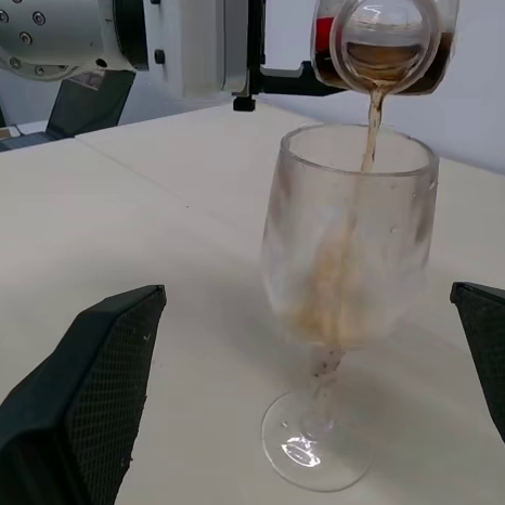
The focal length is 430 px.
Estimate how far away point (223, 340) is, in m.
0.321
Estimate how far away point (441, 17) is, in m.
0.145
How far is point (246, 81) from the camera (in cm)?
17.7
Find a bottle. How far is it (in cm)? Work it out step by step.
Position in the image: (391, 41)
Edges: (311, 46), (452, 46)
Apparent size = 452 - 311 = 141 px
Real size ≈ 5.1 cm
Depth = focal length × real size / apparent size = 430 × 5.1 / 141 = 15.6 cm
